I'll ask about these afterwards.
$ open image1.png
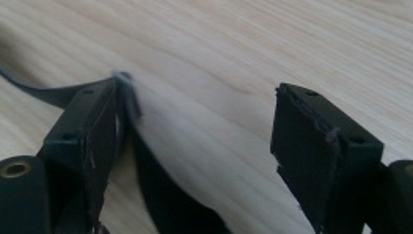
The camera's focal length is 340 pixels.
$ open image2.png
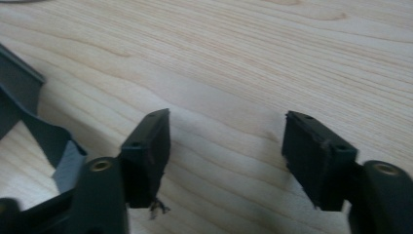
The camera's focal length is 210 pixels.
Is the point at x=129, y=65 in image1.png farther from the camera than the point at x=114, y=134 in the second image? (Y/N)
Y
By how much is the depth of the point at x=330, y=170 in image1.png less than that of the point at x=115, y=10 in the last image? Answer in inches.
2.9 in
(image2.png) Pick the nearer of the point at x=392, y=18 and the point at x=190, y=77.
the point at x=190, y=77
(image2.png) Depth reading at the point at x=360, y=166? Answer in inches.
2.5 in
